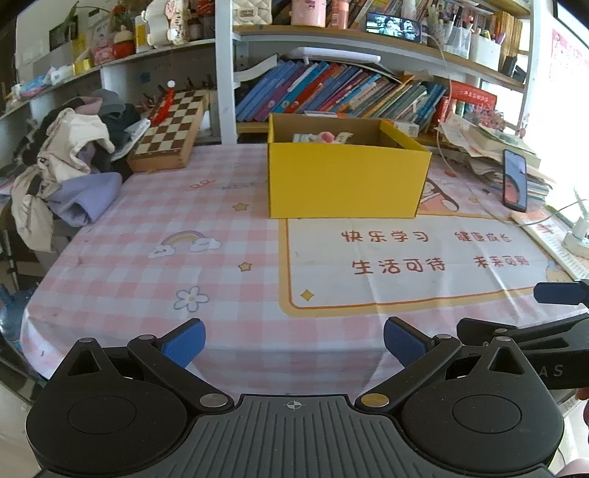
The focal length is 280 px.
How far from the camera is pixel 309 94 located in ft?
2.227

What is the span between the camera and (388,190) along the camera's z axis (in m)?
0.384

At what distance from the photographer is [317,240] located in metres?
0.368

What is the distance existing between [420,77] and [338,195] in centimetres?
64.9

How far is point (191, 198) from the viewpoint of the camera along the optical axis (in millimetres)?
448

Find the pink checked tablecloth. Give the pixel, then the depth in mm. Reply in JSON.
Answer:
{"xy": [155, 235], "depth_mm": 366}

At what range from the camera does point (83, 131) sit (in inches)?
15.62

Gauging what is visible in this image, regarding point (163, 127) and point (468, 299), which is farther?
point (163, 127)

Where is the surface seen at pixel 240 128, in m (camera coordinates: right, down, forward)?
(-0.151, -0.343, 0.686)

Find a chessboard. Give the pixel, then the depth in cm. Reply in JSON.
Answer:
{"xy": [171, 131], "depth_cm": 55.3}

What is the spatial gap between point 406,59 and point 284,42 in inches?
16.17

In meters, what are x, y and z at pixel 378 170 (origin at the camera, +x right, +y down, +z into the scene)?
(0.116, -0.117, 0.360)

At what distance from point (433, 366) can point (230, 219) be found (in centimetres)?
36.7

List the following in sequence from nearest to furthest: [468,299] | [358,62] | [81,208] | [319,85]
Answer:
[468,299]
[81,208]
[358,62]
[319,85]

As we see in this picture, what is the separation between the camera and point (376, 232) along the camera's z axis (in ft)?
1.270

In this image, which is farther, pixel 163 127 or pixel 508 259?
pixel 163 127

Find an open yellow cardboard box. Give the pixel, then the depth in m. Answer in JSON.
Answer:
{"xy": [346, 180], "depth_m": 0.369}

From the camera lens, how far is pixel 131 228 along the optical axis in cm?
38.0

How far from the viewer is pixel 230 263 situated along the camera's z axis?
328 millimetres

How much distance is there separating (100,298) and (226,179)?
324 millimetres
